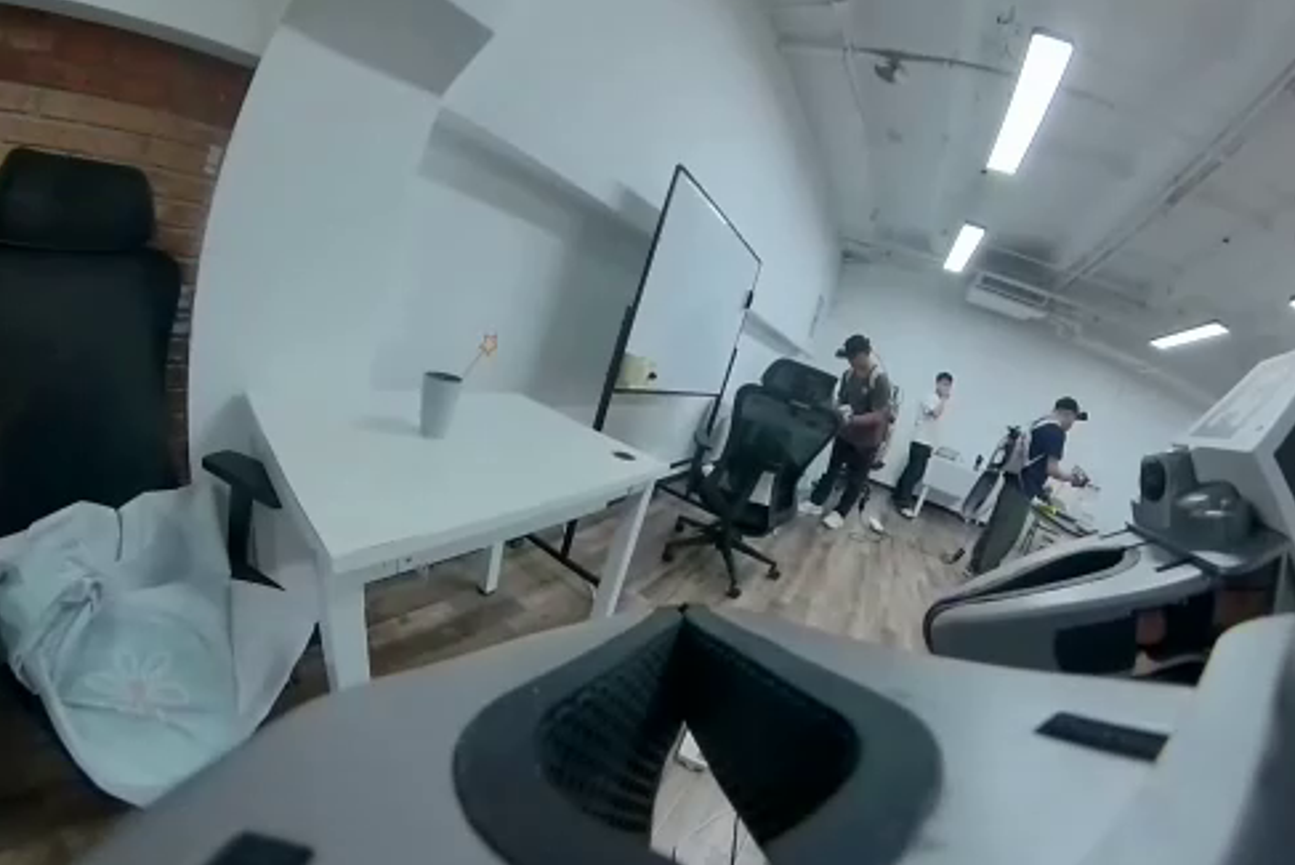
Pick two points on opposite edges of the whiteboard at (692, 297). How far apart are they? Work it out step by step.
Real size ≈ 87.0 cm
Edge pixels: (663, 393), (720, 212)
Apparent size = √((720 - 663)² + (393 - 212)²) = 190 px
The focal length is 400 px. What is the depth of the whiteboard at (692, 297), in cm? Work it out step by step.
Distance = focal length · real size / apparent size = 400 · 87.0 / 190 = 183.2 cm
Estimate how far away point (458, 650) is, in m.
1.039
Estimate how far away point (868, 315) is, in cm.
491.4
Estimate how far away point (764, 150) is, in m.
2.219
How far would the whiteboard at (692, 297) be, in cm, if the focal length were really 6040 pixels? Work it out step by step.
Distance = focal length · real size / apparent size = 6040 · 87.0 / 190 = 2765.7 cm
